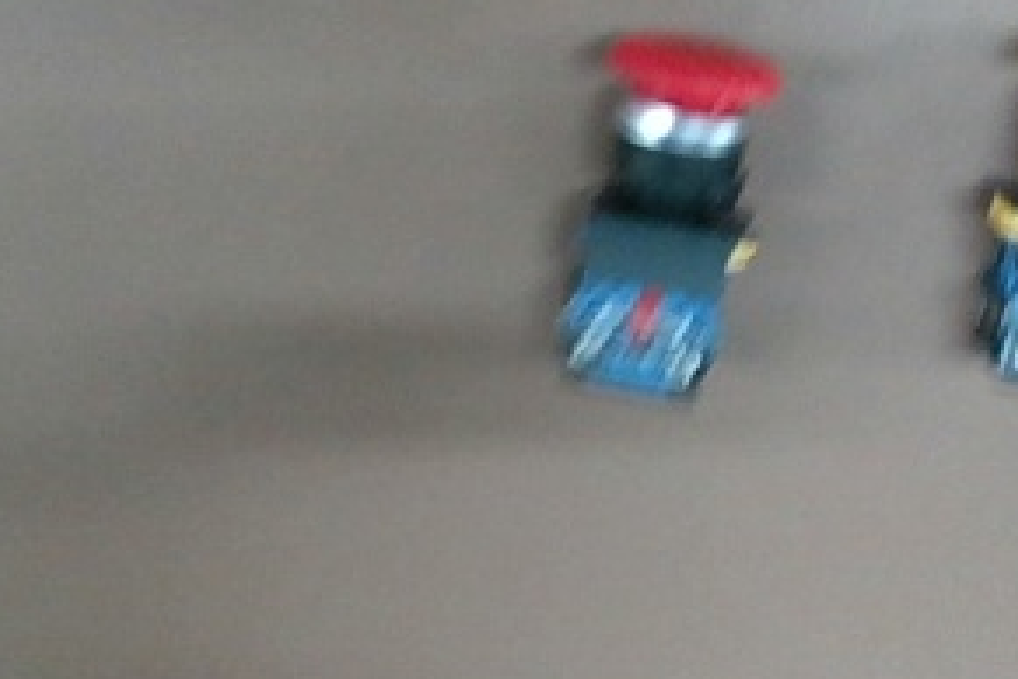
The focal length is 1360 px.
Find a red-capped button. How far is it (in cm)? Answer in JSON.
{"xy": [690, 71], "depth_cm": 28.8}
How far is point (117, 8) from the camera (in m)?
0.319
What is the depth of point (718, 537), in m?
0.351
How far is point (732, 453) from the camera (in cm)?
34.4
